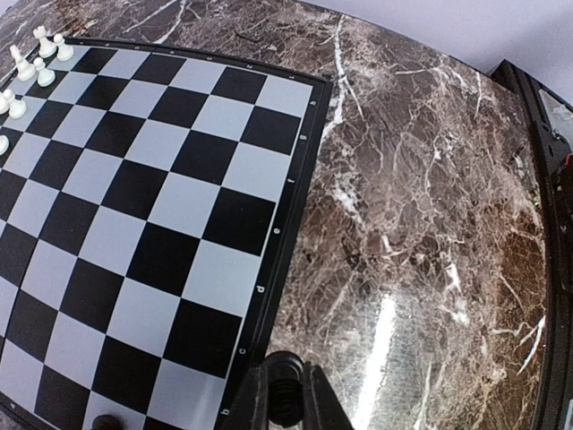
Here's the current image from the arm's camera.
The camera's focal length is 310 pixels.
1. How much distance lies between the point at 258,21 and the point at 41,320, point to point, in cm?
approximately 29.6 centimeters
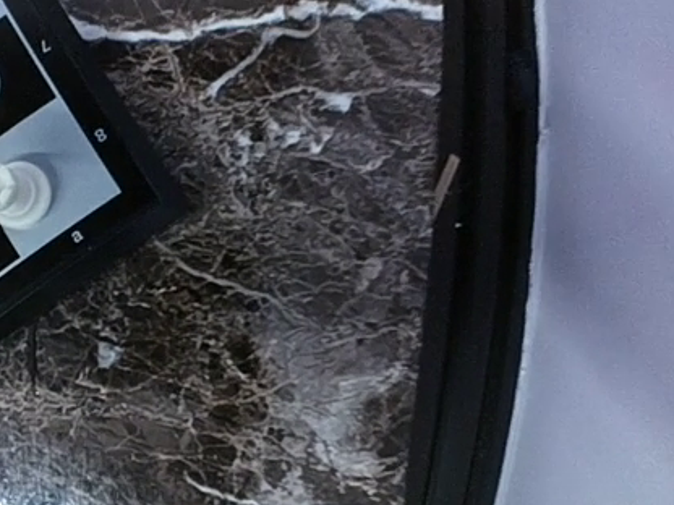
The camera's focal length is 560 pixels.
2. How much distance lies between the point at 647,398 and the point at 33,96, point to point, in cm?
approximately 21.2 centimeters
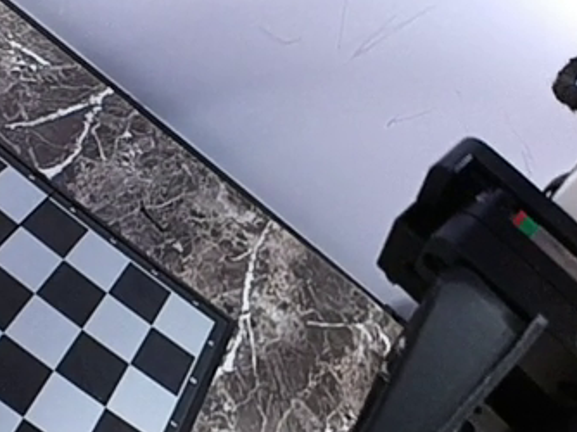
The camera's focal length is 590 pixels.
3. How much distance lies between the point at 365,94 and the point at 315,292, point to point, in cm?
approximately 17.6 centimeters
